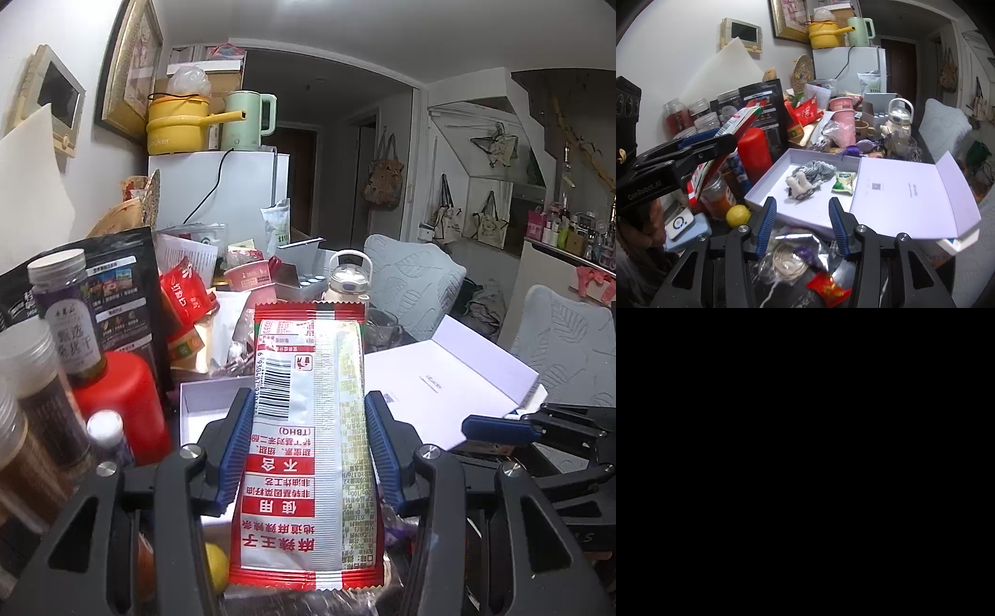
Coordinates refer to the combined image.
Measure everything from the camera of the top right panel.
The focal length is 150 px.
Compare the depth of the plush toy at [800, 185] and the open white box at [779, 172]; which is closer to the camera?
The plush toy, it seems.

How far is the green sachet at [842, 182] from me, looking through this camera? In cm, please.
I'd say 36.8 cm.

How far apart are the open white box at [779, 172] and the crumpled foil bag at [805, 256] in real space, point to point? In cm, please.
Around 25.6 cm, point to point.

